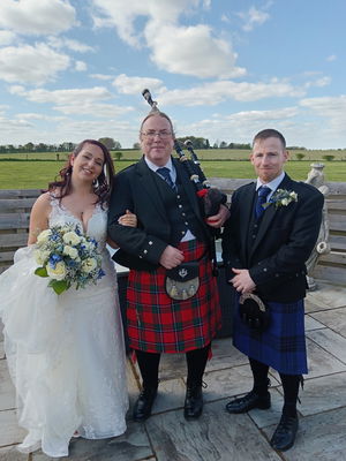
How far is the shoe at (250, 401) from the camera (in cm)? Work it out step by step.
Edge pixels: (225, 405), (270, 398)
True size across the line of sight ≈ 29.0 cm
Apparent size = √((270 - 225)² + (405 - 398)²) = 46 px
Focal length ≈ 360 px
Depth = focal length · true size / apparent size = 360 · 29.0 / 46 = 227.0 cm
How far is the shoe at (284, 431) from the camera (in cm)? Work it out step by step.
Edge pixels: (296, 414), (279, 451)
True size across the line of sight ≈ 23.5 cm
Apparent size = √((296 - 279)² + (451 - 414)²) = 41 px
Depth = focal length · true size / apparent size = 360 · 23.5 / 41 = 206.3 cm
